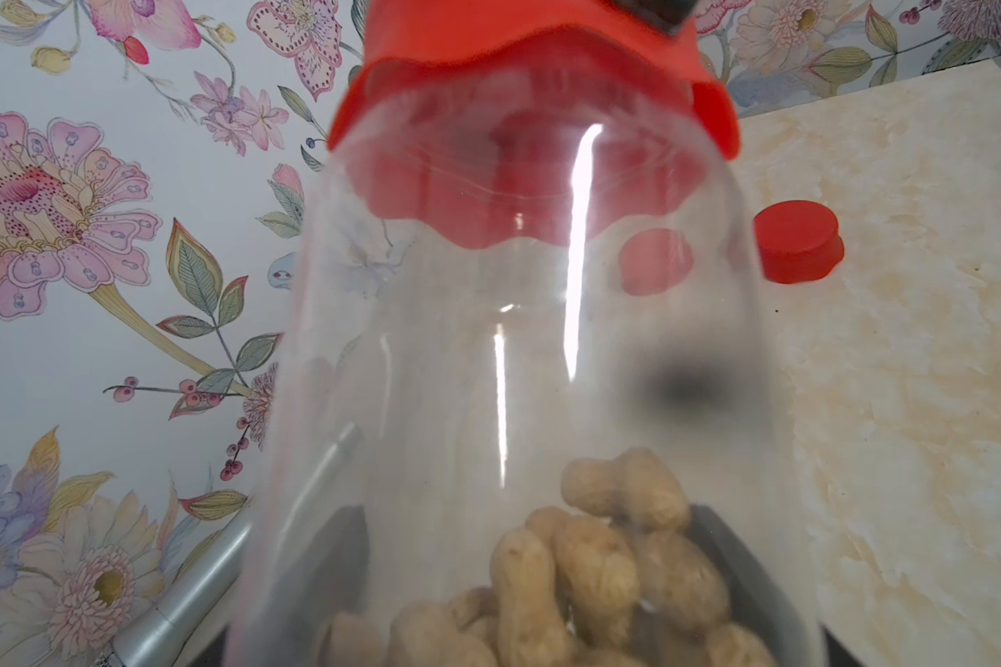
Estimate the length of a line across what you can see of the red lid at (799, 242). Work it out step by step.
True span ~ 6.9 cm
Edge pixels: (790, 201), (808, 280)
Span in the image = sqrt((808 - 790)**2 + (280 - 201)**2) = 81 px
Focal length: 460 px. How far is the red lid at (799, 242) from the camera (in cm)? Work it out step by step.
Distance = focal length * true span / span in the image = 460 * 6.9 / 81 = 39.2 cm
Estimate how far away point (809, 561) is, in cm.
25.4
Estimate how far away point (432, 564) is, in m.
0.050
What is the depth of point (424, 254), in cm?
6.3
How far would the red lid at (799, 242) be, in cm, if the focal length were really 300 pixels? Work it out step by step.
Distance = focal length * true span / span in the image = 300 * 6.9 / 81 = 25.6 cm
